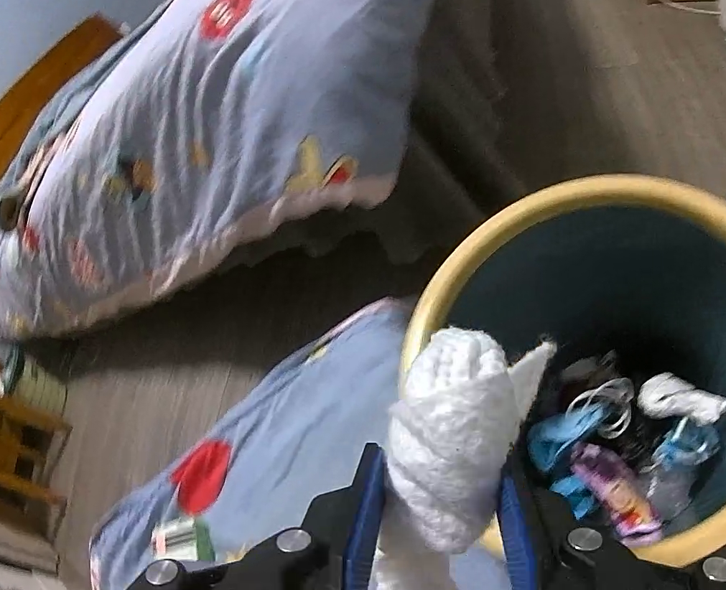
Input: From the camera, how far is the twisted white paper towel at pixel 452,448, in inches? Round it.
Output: Approx. 4 in
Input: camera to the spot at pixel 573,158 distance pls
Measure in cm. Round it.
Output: Approx. 65 cm
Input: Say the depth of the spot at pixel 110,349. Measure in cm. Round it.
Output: Approx. 126 cm
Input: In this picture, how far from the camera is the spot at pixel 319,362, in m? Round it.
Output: Approx. 0.36 m
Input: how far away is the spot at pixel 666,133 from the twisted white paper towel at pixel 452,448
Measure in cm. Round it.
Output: Approx. 74 cm
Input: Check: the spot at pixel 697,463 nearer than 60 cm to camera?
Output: Yes
